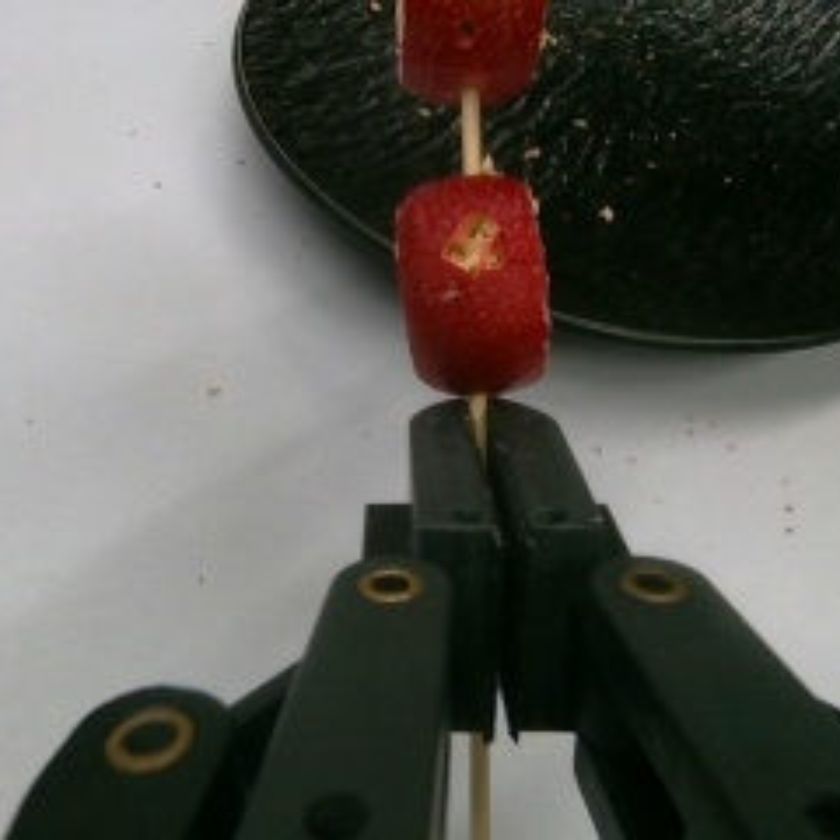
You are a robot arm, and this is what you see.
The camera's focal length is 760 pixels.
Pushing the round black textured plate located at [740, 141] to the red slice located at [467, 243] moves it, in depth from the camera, closer
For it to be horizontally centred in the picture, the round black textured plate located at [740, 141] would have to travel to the left.
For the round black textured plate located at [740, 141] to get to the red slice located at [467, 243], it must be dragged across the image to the left.
